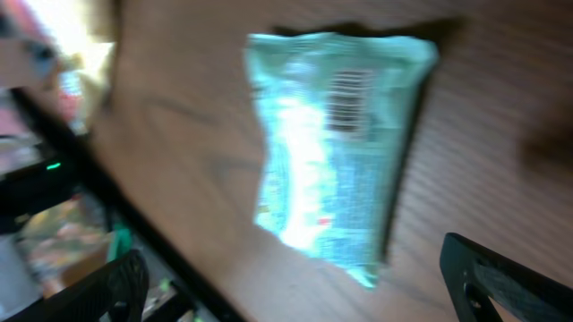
You point straight at the teal packet located at (335, 81) after moving 20 mm right and 51 mm up.
Along where the gripper points, the separation between its tips and the teal packet located at (335, 81) is 47 mm.
